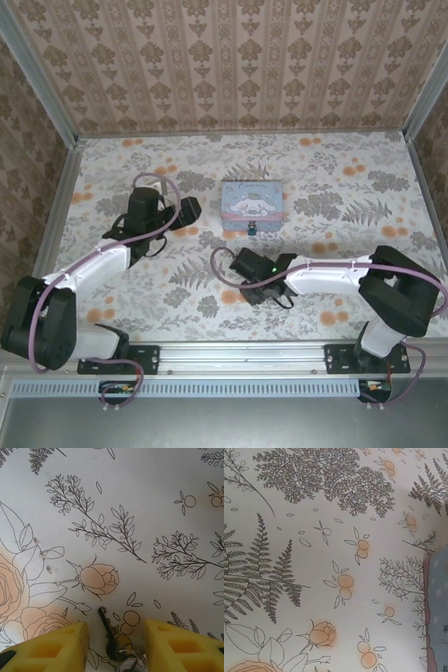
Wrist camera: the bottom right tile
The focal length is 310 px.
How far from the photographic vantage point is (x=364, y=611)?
23.1 centimetres

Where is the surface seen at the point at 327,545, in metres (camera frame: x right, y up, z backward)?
(-0.006, 0.011, -0.241)

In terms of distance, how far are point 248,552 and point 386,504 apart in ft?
0.425

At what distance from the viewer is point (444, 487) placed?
1.055 feet

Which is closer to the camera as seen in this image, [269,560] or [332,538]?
[269,560]

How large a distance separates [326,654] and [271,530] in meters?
0.096

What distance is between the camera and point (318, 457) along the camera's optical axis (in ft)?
0.890

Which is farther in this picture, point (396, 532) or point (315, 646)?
point (396, 532)

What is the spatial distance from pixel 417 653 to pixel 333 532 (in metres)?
0.118

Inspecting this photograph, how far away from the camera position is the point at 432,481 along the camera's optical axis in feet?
1.042

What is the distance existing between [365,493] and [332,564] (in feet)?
0.258

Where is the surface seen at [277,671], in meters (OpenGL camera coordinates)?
(-0.037, -0.070, -0.194)

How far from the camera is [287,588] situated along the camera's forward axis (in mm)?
217

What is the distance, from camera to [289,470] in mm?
255

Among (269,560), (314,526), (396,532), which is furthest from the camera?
(396,532)

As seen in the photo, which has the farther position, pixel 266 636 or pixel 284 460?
pixel 284 460

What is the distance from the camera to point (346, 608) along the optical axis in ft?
0.745

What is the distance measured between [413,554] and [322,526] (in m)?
0.086

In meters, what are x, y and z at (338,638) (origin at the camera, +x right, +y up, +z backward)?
(0.002, -0.056, -0.216)

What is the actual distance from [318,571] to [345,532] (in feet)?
0.142

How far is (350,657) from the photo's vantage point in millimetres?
214

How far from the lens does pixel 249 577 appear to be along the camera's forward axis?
21.1 cm

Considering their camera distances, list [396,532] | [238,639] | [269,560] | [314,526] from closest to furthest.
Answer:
[238,639] → [269,560] → [314,526] → [396,532]
